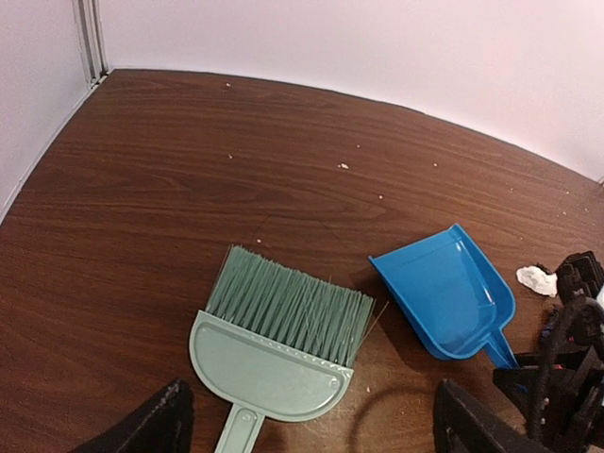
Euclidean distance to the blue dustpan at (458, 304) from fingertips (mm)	217
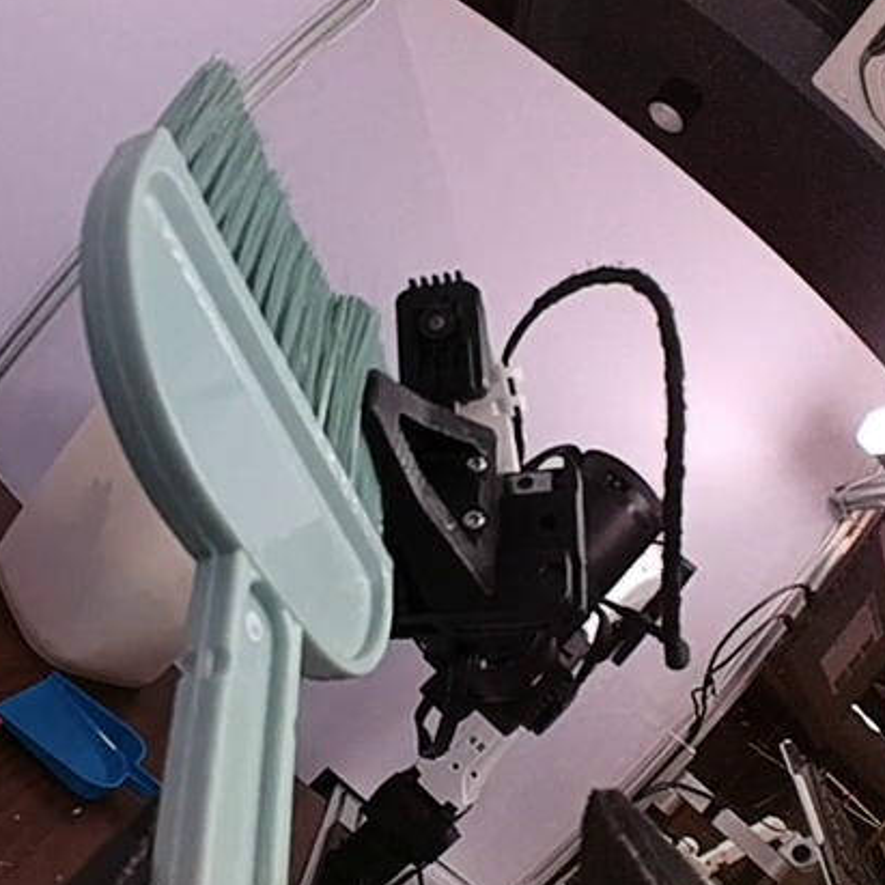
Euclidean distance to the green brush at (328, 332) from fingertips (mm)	118
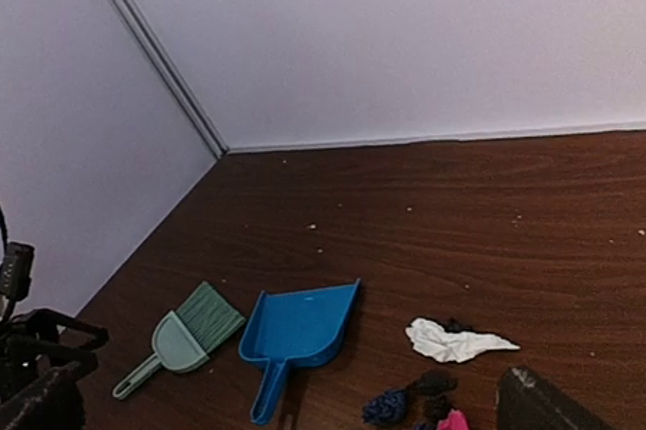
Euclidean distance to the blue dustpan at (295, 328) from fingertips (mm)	440
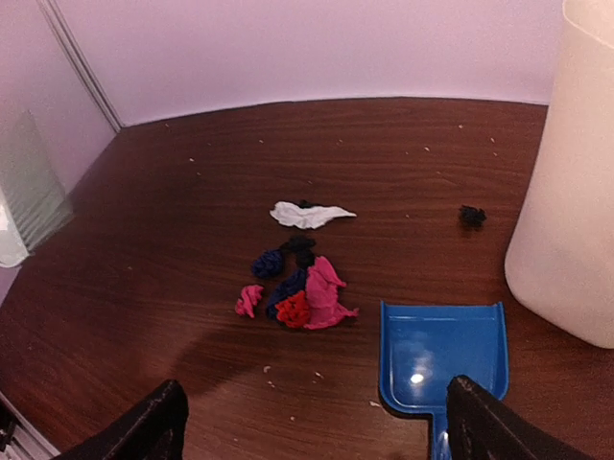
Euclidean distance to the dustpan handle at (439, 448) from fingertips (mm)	194
